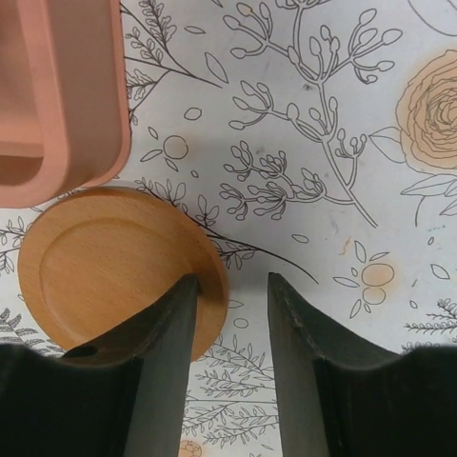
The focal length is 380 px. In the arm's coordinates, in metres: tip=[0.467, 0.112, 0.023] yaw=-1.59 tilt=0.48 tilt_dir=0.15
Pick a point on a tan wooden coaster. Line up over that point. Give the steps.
Tan wooden coaster: pixel (109, 248)
Spot straight below the gripper: (233, 271)
Gap right in the picture ≈ -0.050 m
Gap up in the picture ≈ 0.012 m
Picture right, in the arm's axes = (cos(yaw), sin(yaw)) = (cos(-1.59), sin(-1.59)) = (-0.019, -1.000)
Picture up, in the arm's axes = (-sin(yaw), cos(yaw)) = (1.000, -0.019)
Move = gap right * picture right + gap up * picture up = -0.050 * (-0.019, -1.000) + 0.012 * (1.000, -0.019) = (0.013, 0.050) m
Goal = tip + move = (0.467, 0.112) + (0.013, 0.050) = (0.480, 0.162) m
Distance to move = sqrt(0.013^2 + 0.050^2) = 0.052 m
Lined up before the move (within 0.02 m)? 0.052 >= 0.02, so no
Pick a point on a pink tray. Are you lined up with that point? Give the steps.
Pink tray: pixel (30, 123)
Spot straight below the gripper: (233, 271)
Gap right in the picture ≈ -0.064 m
Gap up in the picture ≈ 0.062 m
Picture right, in the arm's axes = (cos(yaw), sin(yaw)) = (cos(-1.59), sin(-1.59)) = (-0.019, -1.000)
Picture up, in the arm's axes = (-sin(yaw), cos(yaw)) = (1.000, -0.019)
Move = gap right * picture right + gap up * picture up = -0.064 * (-0.019, -1.000) + 0.062 * (1.000, -0.019) = (0.063, 0.063) m
Goal = tip + move = (0.467, 0.112) + (0.063, 0.063) = (0.530, 0.175) m
Distance to move = sqrt(0.063^2 + 0.063^2) = 0.089 m
Lined up (within 0.02 m)? 0.089 >= 0.02, so no
